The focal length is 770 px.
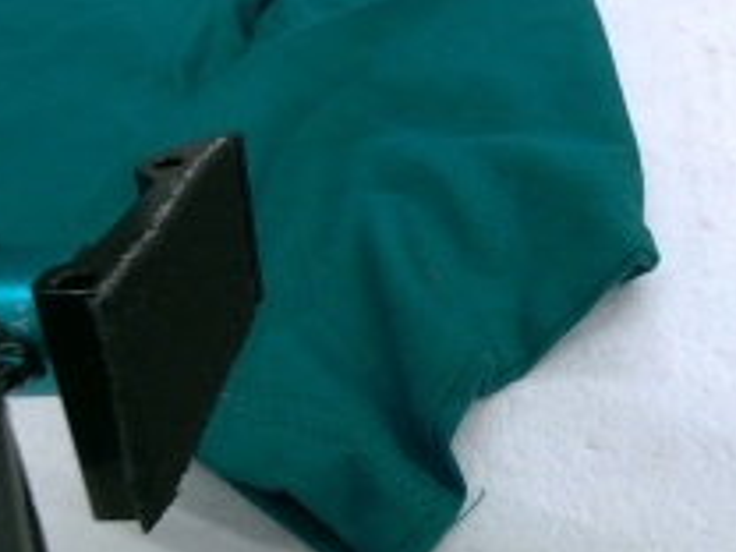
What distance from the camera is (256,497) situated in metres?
0.138

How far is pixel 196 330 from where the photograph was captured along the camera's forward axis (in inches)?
3.67

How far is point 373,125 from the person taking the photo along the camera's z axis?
0.204m

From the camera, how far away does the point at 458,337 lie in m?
0.150

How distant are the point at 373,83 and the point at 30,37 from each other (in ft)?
0.359

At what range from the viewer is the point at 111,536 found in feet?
0.443

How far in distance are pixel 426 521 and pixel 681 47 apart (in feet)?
0.639

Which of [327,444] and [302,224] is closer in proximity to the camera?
[327,444]

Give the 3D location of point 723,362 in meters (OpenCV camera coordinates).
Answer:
(0.075, 0.018, 0.156)

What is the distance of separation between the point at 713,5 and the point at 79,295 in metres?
0.274

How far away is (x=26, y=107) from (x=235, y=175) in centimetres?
13.5

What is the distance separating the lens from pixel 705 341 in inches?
6.29

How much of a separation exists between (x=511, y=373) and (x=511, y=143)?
6.7cm

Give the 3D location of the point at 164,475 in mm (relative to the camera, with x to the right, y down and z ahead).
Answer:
(-21, 21, 85)

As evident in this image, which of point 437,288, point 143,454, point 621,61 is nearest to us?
point 143,454

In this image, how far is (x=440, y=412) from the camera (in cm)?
13.8

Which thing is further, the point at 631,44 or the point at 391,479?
the point at 631,44

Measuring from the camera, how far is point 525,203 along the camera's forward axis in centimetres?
17.8

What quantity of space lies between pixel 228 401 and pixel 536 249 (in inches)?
2.84

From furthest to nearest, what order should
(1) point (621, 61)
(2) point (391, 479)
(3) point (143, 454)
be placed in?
(1) point (621, 61)
(2) point (391, 479)
(3) point (143, 454)

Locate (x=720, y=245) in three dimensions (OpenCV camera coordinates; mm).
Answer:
(87, -7, 181)

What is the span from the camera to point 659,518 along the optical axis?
133mm

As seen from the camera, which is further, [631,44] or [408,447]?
[631,44]
